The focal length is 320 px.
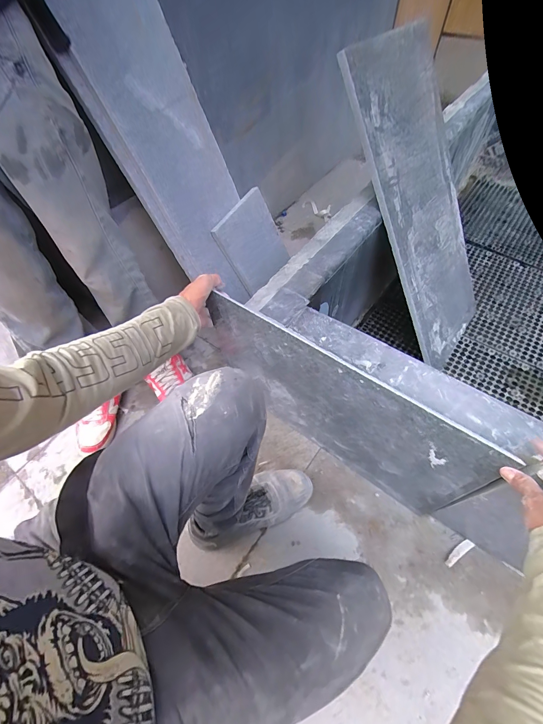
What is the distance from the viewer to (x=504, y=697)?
0.239 meters

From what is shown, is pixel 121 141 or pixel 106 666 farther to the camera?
pixel 121 141

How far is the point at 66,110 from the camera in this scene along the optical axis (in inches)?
18.76

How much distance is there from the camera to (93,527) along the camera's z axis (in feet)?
1.194

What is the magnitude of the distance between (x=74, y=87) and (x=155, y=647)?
31.68 inches

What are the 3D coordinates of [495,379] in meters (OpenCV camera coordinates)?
(0.787, 0.060, 1.138)

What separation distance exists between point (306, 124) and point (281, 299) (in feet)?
2.986

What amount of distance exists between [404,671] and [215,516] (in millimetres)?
453

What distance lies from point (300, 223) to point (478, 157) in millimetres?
1128

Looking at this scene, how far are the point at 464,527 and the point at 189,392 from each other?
66.7 cm

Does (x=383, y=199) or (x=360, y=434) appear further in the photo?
(x=383, y=199)

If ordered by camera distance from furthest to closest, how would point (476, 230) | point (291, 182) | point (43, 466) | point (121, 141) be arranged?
point (476, 230) → point (291, 182) → point (43, 466) → point (121, 141)

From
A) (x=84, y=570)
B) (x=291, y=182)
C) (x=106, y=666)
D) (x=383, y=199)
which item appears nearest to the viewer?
(x=106, y=666)

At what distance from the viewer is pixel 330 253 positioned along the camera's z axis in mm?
755

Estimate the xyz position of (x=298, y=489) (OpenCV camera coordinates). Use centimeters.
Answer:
(5.9, 28.5, 72.7)

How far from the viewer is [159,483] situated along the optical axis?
37.2 centimetres

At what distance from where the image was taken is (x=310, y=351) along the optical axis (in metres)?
0.537

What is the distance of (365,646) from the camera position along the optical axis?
438 mm

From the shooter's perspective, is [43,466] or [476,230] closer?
[43,466]

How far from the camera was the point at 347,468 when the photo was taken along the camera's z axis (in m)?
0.813

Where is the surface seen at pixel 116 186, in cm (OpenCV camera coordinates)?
(-35.1, -39.6, 73.3)

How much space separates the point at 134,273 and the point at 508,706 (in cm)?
80.3

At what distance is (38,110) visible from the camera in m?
0.444
